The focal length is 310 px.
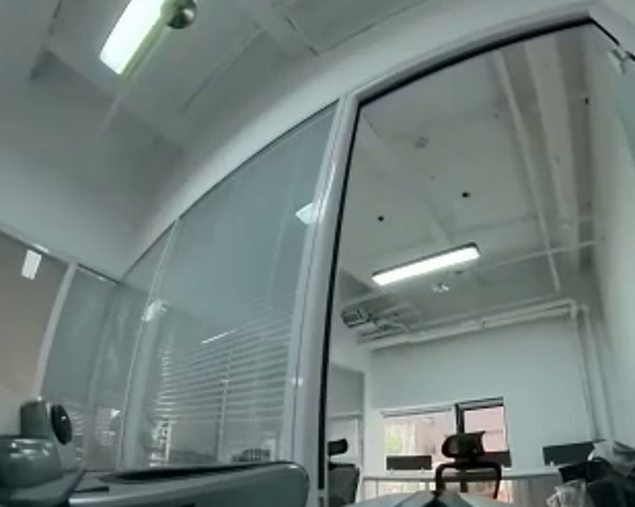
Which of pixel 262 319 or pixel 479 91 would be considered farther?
pixel 479 91

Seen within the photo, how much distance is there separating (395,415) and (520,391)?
221.2 centimetres

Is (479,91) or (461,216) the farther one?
(461,216)

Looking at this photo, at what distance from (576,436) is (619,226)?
2779 mm

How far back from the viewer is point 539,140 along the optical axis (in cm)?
253.5

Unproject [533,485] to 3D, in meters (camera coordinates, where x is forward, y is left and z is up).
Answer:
(2.432, -2.433, -2.801)

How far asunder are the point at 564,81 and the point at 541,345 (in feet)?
11.225

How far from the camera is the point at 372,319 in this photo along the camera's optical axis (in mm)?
5225

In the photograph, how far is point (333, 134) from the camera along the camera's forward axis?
1.346 metres

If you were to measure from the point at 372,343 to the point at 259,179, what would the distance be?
426.1 centimetres

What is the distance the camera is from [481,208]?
11.436 feet

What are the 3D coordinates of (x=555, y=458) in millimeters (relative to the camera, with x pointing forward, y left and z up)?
(2380, -2680, -2400)

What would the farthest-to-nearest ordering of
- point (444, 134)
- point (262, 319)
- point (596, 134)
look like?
point (444, 134)
point (596, 134)
point (262, 319)

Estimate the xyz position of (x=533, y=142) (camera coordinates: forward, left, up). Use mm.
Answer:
(2579, -1952, 1217)

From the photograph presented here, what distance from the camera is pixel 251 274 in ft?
4.171

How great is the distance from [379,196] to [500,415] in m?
3.480

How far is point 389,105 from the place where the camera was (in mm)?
2837

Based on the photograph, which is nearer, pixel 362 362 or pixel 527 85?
pixel 527 85

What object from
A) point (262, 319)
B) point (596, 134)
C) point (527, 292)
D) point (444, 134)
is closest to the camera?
point (262, 319)

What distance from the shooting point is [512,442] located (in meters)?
3.054

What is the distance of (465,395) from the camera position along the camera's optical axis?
3.942m

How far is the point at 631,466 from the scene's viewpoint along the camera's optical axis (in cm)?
95.2

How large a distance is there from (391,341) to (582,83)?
4.427m
